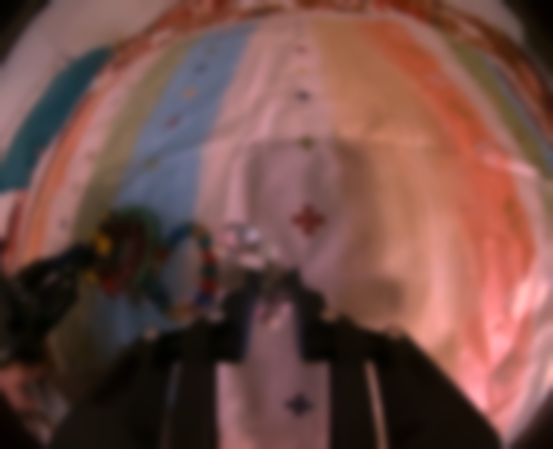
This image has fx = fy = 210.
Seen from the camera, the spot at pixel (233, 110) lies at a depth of 17.5 centimeters.
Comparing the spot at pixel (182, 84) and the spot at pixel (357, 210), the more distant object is the spot at pixel (182, 84).
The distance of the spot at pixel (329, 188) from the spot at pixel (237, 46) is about 28.6 centimeters.
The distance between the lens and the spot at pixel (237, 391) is 10.0 centimeters.
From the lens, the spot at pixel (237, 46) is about 23.5 centimeters away.
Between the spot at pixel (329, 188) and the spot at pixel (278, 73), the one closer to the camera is the spot at pixel (329, 188).
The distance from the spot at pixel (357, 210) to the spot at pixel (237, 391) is 13.6 centimeters.
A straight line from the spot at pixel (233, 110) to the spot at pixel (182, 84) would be 13.4 centimeters long.
